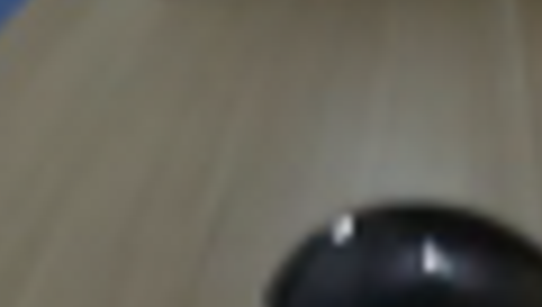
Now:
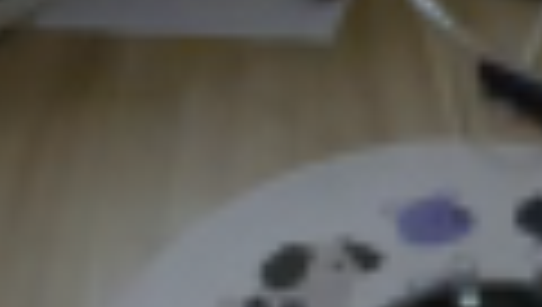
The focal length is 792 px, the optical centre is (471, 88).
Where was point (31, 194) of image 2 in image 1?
out of view
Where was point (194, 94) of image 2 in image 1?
out of view
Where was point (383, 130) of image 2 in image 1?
out of view
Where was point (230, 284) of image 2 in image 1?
out of view
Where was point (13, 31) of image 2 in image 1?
out of view
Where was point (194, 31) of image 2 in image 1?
out of view
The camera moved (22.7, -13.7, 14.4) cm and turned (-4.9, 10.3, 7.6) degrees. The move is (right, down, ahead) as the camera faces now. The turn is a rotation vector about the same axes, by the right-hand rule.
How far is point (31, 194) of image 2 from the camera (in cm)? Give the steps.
Match in image 1: out of view, so can't triangulate
Depth ≈ 27.5 cm
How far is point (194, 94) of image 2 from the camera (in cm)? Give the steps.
Match in image 1: out of view, so can't triangulate
Depth ≈ 32.2 cm
